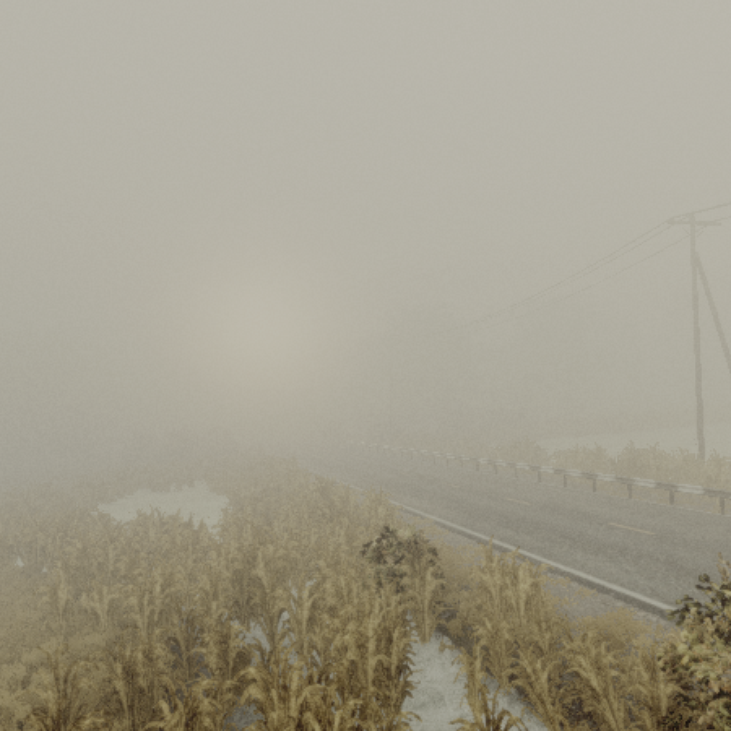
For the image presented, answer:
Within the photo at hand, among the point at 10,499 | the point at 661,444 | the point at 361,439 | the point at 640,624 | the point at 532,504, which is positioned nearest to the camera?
the point at 640,624

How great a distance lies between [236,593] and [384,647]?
17.7 feet

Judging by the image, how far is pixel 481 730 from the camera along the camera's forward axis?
5380 mm

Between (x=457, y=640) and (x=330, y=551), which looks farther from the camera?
(x=330, y=551)

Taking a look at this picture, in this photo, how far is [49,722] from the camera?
19.1 feet

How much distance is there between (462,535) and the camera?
56.0 ft

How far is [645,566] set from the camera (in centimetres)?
1174

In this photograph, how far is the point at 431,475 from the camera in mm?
29819

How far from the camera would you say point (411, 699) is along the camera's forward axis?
8406 mm

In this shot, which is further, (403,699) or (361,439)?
(361,439)

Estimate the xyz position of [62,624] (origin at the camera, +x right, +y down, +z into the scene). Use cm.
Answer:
(-705, 616, 1242)

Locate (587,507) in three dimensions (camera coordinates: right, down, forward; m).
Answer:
(8.27, 5.32, 18.04)

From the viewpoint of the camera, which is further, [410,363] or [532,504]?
[410,363]

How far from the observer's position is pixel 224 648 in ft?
28.5

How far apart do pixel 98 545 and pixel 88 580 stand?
1.22m

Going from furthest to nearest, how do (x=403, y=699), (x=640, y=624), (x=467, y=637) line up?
(x=467, y=637) > (x=640, y=624) > (x=403, y=699)

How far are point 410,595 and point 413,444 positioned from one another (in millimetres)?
33224

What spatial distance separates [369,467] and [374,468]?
3.87 ft

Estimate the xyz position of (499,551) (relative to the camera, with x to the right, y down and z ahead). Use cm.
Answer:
(410, 569, 1489)

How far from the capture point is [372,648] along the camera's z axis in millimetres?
7778
